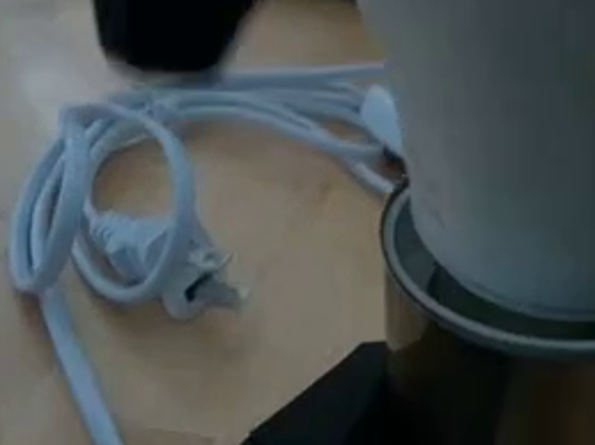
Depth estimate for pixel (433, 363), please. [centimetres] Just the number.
7.5
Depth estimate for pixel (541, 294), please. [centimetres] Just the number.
6.7
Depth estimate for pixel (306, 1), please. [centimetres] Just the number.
40.6
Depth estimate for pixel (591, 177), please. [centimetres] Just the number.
5.7
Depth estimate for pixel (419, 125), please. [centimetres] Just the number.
6.4
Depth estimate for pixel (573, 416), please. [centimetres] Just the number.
7.0
